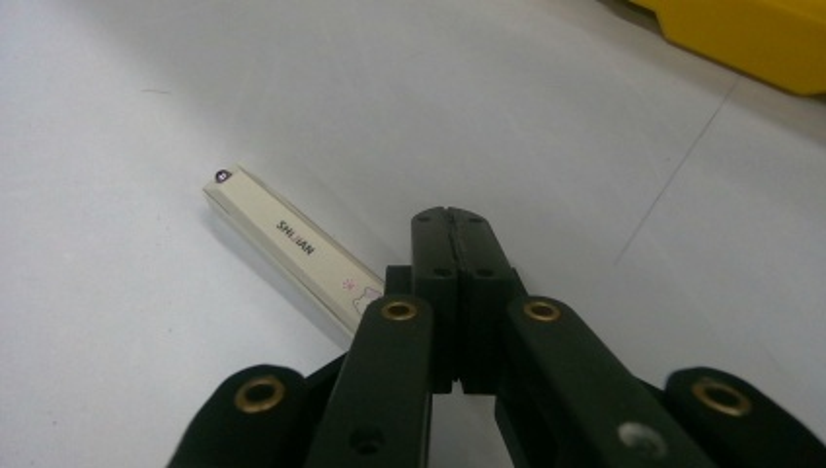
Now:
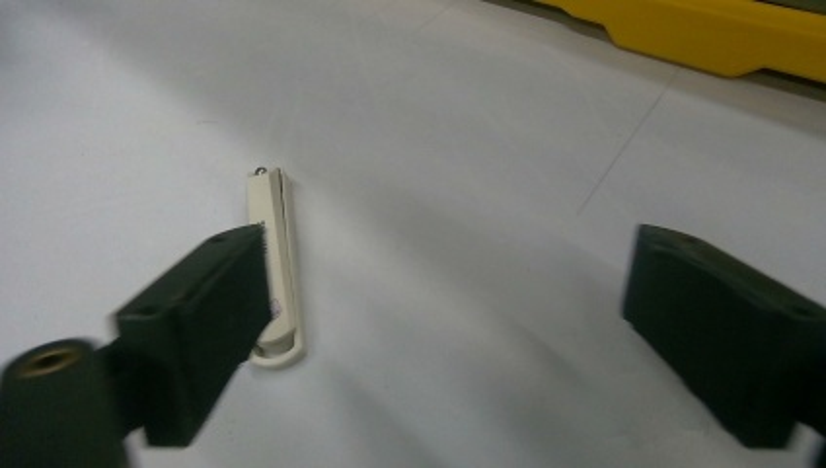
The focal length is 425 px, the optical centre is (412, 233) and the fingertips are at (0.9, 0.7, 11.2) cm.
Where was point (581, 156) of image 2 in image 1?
[622, 184]
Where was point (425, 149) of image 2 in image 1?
[431, 155]
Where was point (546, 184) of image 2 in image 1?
[578, 218]
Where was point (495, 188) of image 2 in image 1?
[516, 218]
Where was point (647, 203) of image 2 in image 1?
[700, 256]
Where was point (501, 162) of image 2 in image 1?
[524, 183]
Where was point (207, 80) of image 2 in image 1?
[160, 35]
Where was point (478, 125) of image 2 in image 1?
[497, 130]
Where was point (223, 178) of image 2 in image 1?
[170, 172]
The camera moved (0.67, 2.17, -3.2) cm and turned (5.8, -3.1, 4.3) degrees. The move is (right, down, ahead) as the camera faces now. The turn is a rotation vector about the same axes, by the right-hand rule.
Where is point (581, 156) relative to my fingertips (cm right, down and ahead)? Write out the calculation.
Same point in image 1: (622, 184)
Lens distortion: small
Corrected for the turn = (622, 184) rotated by (-5.8, 3.1, -4.3) degrees = (647, 210)
Shift in x = 647 - 581 = 66 px
Pixels from centre = 647 - 412 = 235 px
Depth = (focal length × move right - pixels from centre × move ahead) / shift = (425 × 0.67 - 235 × (-3.2)) / 66 = (284.75 - (-752)) / 66 = 1036.75 / 66 = 15.7 cm
Right of the camera = (x - centre x) × depth / focal length = (581 - 412) × 15.7 / 425 = 6.2 cm
Down from the camera = (y - centre y) × depth / focal length = (156 - 233) × 15.7 / 425 = -2.8 cm
From the fingertips = (right, down, depth) - fingertips = (6.2, -2.8, 15.7) - (0.9, 0.7, 11.2) = (5.3, -3.5, 4.5) cm
Between the fingers? no
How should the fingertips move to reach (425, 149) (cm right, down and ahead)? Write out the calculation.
Same point in image 1: (431, 155)
Lens distortion: small
Corrected for the turn = (431, 155) rotated by (-5.8, 3.1, -4.3) degrees = (449, 197)
Shift in y = 197 - 149 = 48 px
Pixels from centre = 197 - 233 = -36 px
Depth = (focal length × move down - pixels from centre × move ahead) / shift = (425 × 2.17 - (-36) × (-3.2)) / 48 = (922.25 - 115.2) / 48 = 807.05 / 48 = 16.8 cm
Right of the camera = (x - centre x) × depth / focal length = (425 - 412) × 16.8 / 425 = 0.5 cm
Down from the camera = (y - centre y) × depth / focal length = (149 - 233) × 16.8 / 425 = -3.3 cm
From the fingertips = (right, down, depth) - fingertips = (0.5, -3.3, 16.8) - (0.9, 0.7, 11.2) = (-0.4, -4.0, 5.6) cm
Between the fingers? no
